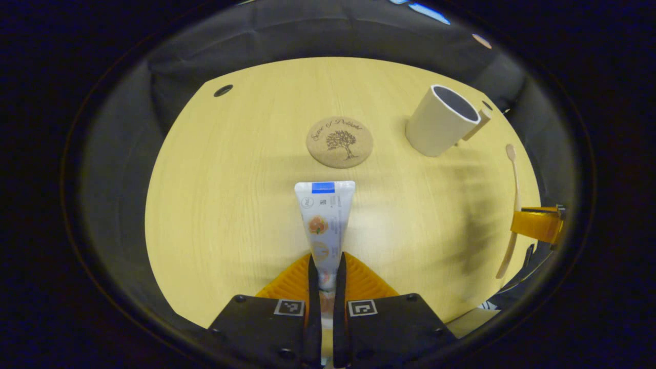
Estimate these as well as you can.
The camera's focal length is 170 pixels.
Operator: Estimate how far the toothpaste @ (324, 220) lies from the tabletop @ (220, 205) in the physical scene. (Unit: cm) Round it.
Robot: 16 centimetres.
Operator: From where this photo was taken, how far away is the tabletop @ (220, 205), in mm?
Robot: 174 millimetres.
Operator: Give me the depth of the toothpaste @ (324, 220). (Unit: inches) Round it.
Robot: 4 inches.
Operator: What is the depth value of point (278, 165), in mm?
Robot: 185 millimetres.
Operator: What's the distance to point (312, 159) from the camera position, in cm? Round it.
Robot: 19 centimetres.
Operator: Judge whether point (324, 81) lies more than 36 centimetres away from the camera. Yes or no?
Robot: No.
